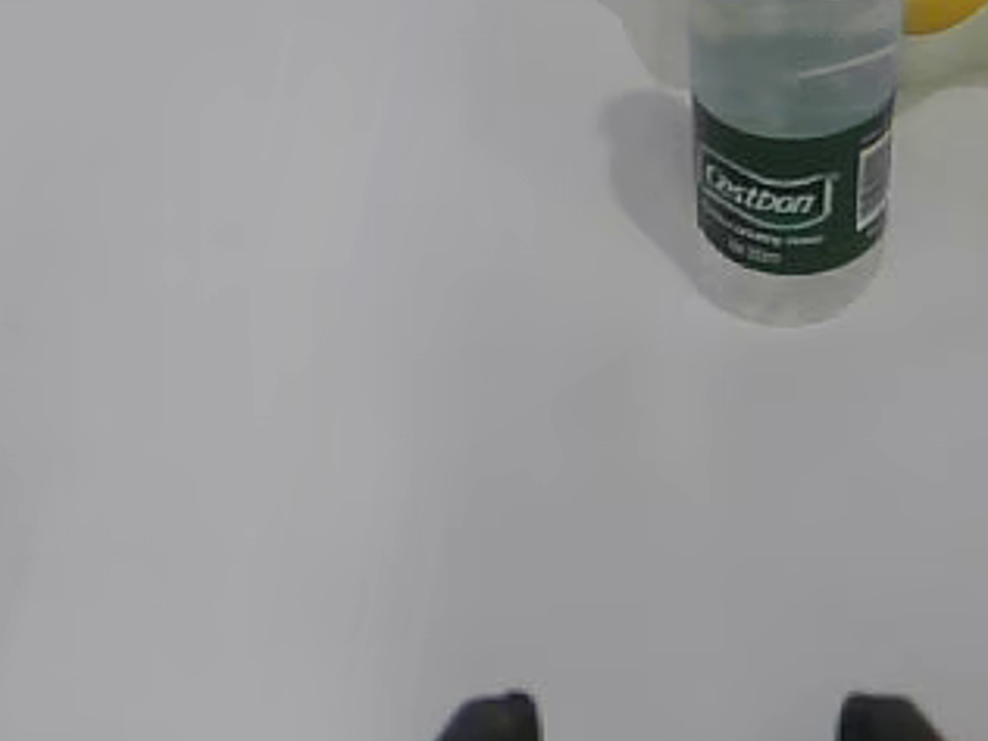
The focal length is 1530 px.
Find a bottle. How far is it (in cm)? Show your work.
Position in the image: (795, 14)
Opposite edges: (693, 16), (899, 32)
Size in the image = sqrt((899 - 693)**2 + (32 - 16)**2) = 207 px
Real size ~ 5.5 cm
Distance = focal length * real size / size in the image = 1530 * 5.5 / 207 = 40.7 cm
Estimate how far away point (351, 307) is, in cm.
48.8
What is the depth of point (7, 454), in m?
0.45
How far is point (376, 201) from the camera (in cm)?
52.1
